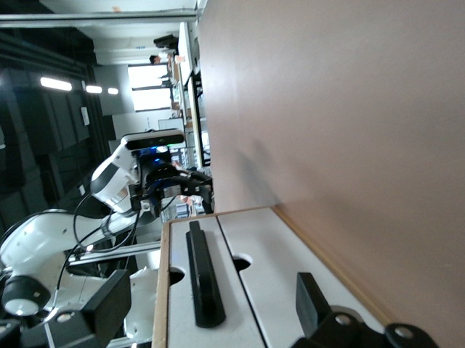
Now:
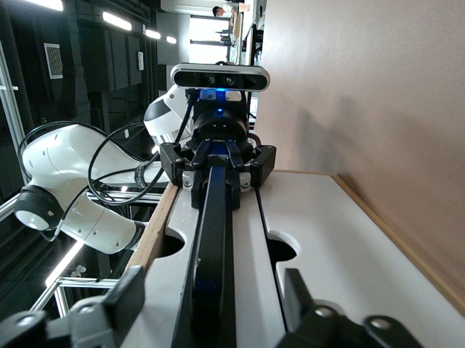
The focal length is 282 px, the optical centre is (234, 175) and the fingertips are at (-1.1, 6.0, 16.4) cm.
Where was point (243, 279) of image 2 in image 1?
[223, 285]
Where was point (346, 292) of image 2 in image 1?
[279, 281]
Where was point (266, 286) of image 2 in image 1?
[236, 287]
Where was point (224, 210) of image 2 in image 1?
[204, 246]
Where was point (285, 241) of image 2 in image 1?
[244, 258]
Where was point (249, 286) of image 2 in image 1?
[227, 288]
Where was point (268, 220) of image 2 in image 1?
[232, 248]
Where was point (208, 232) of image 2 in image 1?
[199, 260]
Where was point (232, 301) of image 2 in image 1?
[220, 296]
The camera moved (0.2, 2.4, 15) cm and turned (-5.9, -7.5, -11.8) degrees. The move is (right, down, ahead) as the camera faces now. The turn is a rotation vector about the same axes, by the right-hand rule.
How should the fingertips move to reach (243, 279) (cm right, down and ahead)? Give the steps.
In image 1: (223, 285)
Lens distortion: small
Corrected for the turn = (223, 285) rotated by (5.9, 7.5, 11.8) degrees = (241, 252)
Shift in y = 252 - 279 = -27 px
Pixels from centre = 252 - 175 = 77 px
Depth = (focal length * move down - pixels from centre * move ahead) / shift = (282 * 2.4 - 77 * 15) / (-27) = (676.8 - 1155) / (-27) = -478.2 / (-27) = 17.7 cm
Right of the camera = (x - centre x) * depth / focal length = (243 - 234) * 17.7 / 282 = 0.6 cm
Down from the camera = (y - centre y) * depth / focal length = (279 - 175) * 17.7 / 282 = 6.5 cm
Offset = (right, down, depth) - fingertips = (0.6, 6.5, 17.7) - (-1.1, 6.0, 16.4) = (1.7, 0.5, 1.3) cm
Is that point where the fingertips would close? maybe
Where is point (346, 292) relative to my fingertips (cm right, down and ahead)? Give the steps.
In image 1: (279, 281)
Lens distortion: small
Corrected for the turn = (279, 281) rotated by (5.9, 7.5, 11.8) degrees = (296, 262)
Shift in x = 296 - 346 = -50 px
Pixels from centre = 296 - 234 = 62 px
Depth = (focal length * move right - pixels from centre * move ahead) / shift = (282 * 0.2 - 62 * 15) / (-50) = (56.4 - 930) / (-50) = -873.6 / (-50) = 17.5 cm
Right of the camera ~ 7.1 cm
Down from the camera ~ 7.4 cm
Offset = (right, down, depth) - fingertips = (7.1, 7.4, 17.5) - (-1.1, 6.0, 16.4) = (8.2, 1.4, 1.1) cm
Is that point where the fingertips would close? no
